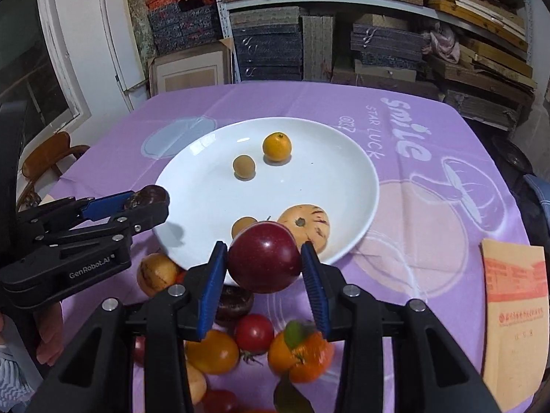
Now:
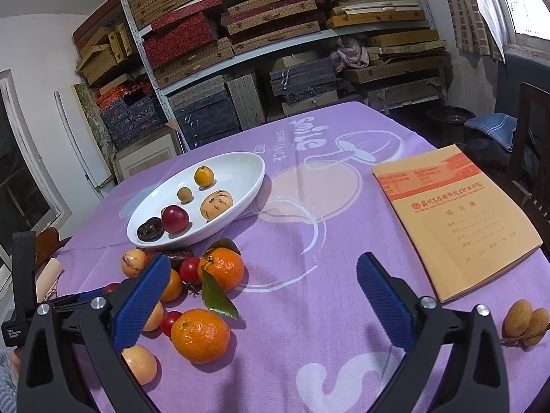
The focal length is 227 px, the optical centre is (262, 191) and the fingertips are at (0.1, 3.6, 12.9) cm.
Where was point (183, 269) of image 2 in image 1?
[243, 335]
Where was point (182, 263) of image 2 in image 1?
[241, 322]
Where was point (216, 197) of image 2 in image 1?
[310, 221]
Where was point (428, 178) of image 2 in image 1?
[518, 283]
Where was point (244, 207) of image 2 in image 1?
[346, 249]
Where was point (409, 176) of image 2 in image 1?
[507, 272]
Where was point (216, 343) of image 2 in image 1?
out of view
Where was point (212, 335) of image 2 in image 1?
out of view
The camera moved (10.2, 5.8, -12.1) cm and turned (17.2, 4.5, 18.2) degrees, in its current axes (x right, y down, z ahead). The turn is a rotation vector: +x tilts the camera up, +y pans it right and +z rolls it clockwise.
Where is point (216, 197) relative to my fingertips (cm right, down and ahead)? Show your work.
Same point in image 1: (310, 221)
Lens distortion: small
With the camera's turn undone = (310, 221) rotated by (-17.2, -4.5, -18.2) degrees = (313, 278)
Shift in x = 313 - 216 = 97 px
Pixels from centre = 313 - 262 = 51 px
Depth = (focal length · move right - pixels from centre · move ahead) / shift = (227 · 10.2 - 51 · (-12.1)) / 97 = (2315.4 - (-617.1)) / 97 = 2932.5 / 97 = 30.2 cm
Right of the camera ≈ -6.3 cm
Down from the camera ≈ 0.8 cm
Offset = (right, down, depth) - fingertips = (-6.3, 0.8, 30.2) - (0.1, 3.6, 12.9) = (-6.4, -2.8, 17.3) cm
Between the fingers? no
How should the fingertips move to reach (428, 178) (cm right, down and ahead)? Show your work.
Same point in image 1: (518, 283)
Lens distortion: too large to triangulate
Depth ≈ 23.2 cm
Right of the camera ≈ 21.2 cm
Down from the camera ≈ -1.7 cm
Offset = (right, down, depth) - fingertips = (21.2, -1.7, 23.2) - (0.1, 3.6, 12.9) = (21.1, -5.3, 10.3) cm
Between the fingers? no
